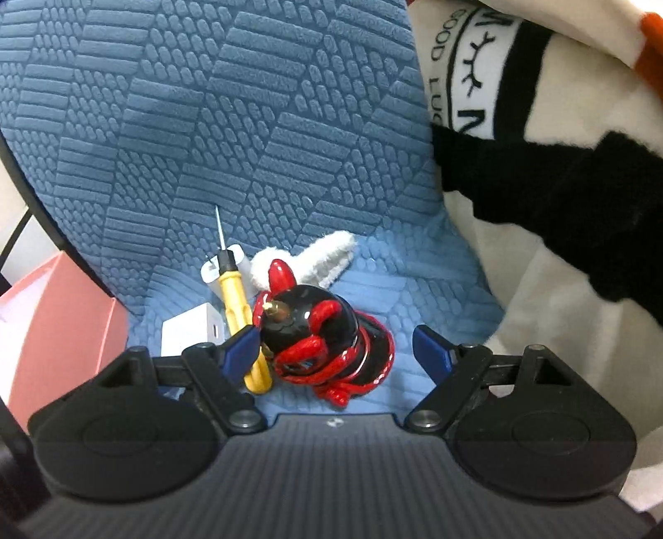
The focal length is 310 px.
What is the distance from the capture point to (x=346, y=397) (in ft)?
0.593

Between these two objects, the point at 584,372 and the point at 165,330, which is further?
the point at 165,330

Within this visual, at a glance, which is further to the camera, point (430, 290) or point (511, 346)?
point (430, 290)

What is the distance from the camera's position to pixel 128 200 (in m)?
0.195

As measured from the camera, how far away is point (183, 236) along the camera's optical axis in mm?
230

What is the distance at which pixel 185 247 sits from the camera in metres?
0.238

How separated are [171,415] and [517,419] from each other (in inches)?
2.89

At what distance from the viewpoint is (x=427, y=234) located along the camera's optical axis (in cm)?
24.9

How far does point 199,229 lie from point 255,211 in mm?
49

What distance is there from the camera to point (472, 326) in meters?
0.198

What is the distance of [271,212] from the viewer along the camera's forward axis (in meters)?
0.225

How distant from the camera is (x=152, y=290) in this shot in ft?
0.874

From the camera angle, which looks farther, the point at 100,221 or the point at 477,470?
the point at 100,221

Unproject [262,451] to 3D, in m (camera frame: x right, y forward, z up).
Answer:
(-0.013, 0.048, -0.035)

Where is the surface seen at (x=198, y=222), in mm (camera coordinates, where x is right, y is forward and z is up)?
(-108, 223, 31)

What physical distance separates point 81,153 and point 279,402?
0.237 m

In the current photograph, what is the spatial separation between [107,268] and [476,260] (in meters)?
0.327
